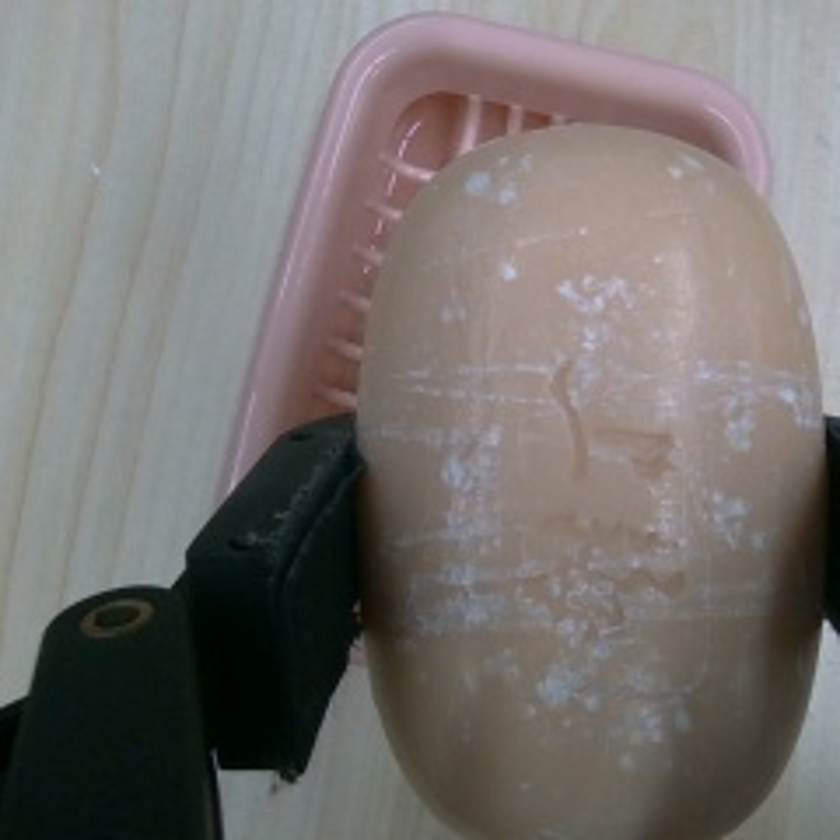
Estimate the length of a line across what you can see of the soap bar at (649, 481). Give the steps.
True size ≈ 5.1 cm
Edges: (365, 481), (824, 481)
Apparent size = 824 − 365 = 459 px
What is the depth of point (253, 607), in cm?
6.6
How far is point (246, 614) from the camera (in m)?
0.066
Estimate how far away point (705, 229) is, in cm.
8.1
